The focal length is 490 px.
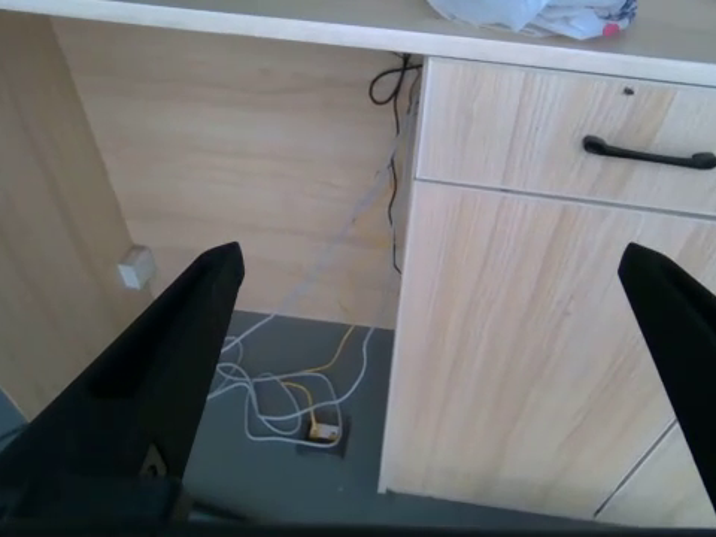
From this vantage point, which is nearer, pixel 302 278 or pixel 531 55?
pixel 531 55

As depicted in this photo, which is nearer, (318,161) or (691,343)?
(691,343)

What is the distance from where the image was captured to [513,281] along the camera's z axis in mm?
602

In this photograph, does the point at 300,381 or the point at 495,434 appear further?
the point at 300,381

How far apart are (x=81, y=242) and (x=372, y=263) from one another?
67.3cm

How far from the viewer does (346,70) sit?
37.54 inches

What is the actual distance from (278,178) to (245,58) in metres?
0.262

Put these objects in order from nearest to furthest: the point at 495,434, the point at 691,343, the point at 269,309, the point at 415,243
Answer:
1. the point at 691,343
2. the point at 415,243
3. the point at 495,434
4. the point at 269,309

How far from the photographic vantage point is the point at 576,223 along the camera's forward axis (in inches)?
20.96

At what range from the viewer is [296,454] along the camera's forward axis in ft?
3.847

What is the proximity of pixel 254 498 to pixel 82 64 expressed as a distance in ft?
3.238

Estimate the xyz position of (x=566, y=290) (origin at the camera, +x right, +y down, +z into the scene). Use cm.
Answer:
(26.4, 2.8, 59.7)

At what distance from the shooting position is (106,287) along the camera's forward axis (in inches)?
50.45

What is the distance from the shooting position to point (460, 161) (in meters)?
0.513

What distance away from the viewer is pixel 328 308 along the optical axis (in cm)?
139.8

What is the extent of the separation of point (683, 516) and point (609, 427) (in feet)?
1.268

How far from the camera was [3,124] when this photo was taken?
3.081 feet

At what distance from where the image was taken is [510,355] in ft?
2.269

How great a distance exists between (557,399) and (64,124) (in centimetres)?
109.1

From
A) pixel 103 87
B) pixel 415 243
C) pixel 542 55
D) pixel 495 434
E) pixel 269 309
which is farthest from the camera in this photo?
pixel 269 309

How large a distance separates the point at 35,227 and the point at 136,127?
291mm

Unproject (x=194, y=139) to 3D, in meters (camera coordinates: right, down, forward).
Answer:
(-0.353, -0.282, 1.114)

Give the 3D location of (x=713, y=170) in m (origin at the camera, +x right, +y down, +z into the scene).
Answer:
(0.360, -0.099, 0.465)
